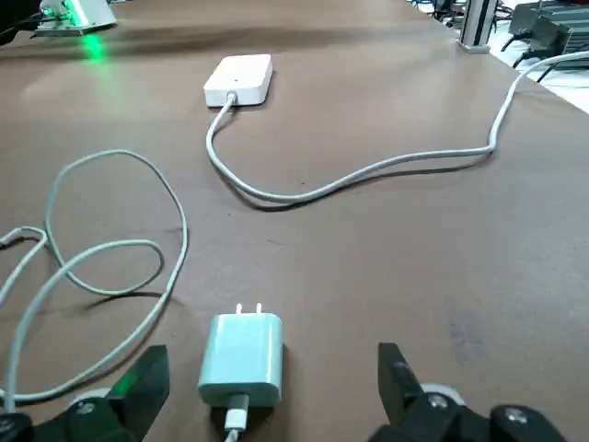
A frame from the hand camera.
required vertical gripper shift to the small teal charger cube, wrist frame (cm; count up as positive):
-2.1
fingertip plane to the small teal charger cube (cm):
2.6
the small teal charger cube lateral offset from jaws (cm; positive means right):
-1.9
